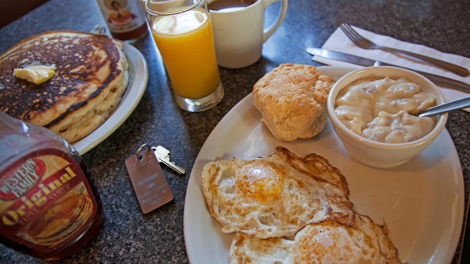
**Estimate the true distance between the large white plate located at (371, 190) and the biscuit located at (293, 101).
Options: 3.0 centimetres | 5.7 centimetres | 1.6 centimetres | 10.7 centimetres**
10.7 centimetres

**What depth would a depth sensor at the camera report for the white ceramic bowl located at (377, 148)?
Options: 10.2 centimetres | 26.5 centimetres | 16.4 centimetres**
26.5 centimetres

**Find which of the white oval plate located at (125, 102) and the biscuit located at (293, 101) lies farther from the camera.
Options: the white oval plate | the biscuit**
the white oval plate

**If I'm looking through this camera, how far away is the large white plate located at (371, 190)?
Options: 18.1 centimetres | 11.2 centimetres | 47.4 centimetres | 29.3 centimetres**
29.3 centimetres

**How far back from the lens is the surface at (325, 187)?
Options: 10.6 centimetres | 29.1 centimetres | 17.6 centimetres**
29.1 centimetres

**By what amount is the surface at (321, 26) deeper than the surface at (299, 215)?
Options: 12.1 centimetres | 45.3 centimetres | 23.4 centimetres | 6.3 centimetres**
23.4 centimetres

**Need depth of the surface at (243, 207) from the camera.
Options: 27.7 centimetres | 14.0 centimetres**
27.7 centimetres

**Report the point-to-point distance between the white oval plate located at (125, 102) and the white ceramic bowl located at (377, 148).
Options: 42.9 centimetres | 26.5 centimetres | 69.5 centimetres | 112.5 centimetres**
26.5 centimetres

